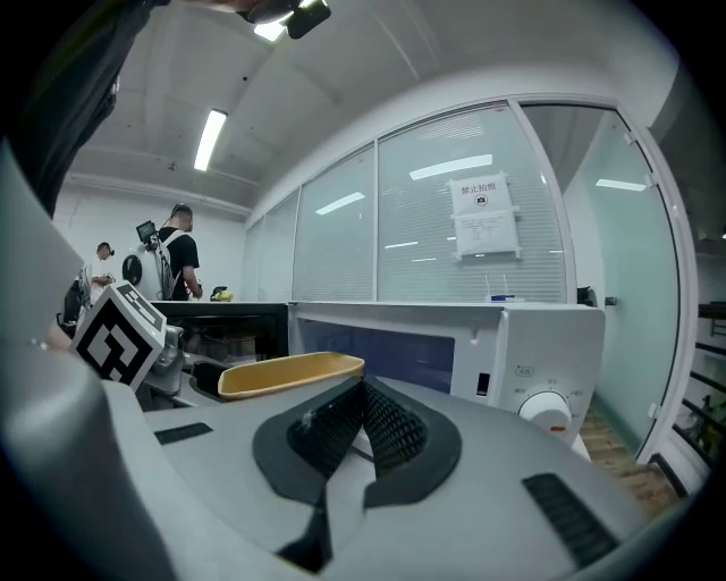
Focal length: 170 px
Range to the surface at (486, 199)?
[A] 0.161 m
[B] 0.722 m
[C] 0.076 m
[D] 0.341 m
[B]
Range to the container at (288, 371)?
[A] 0.227 m
[B] 0.328 m
[A]
how far is the surface at (486, 199) from the surface at (439, 254) in real life
[A] 0.213 m
[B] 0.115 m
[C] 0.396 m
[D] 0.062 m
[C]
Going by depth from the camera, is the surface at (470, 370) the nearer one relative to the surface at (447, 149)?
[A] Yes
[B] No
[A]
For my depth test, please say which of the surface at (372, 169) and the surface at (439, 254) is the farther object.
[A] the surface at (372, 169)
[B] the surface at (439, 254)
[A]
In this image, is the surface at (317, 229) over 1.9 m away from the camera?
[A] No
[B] Yes
[A]
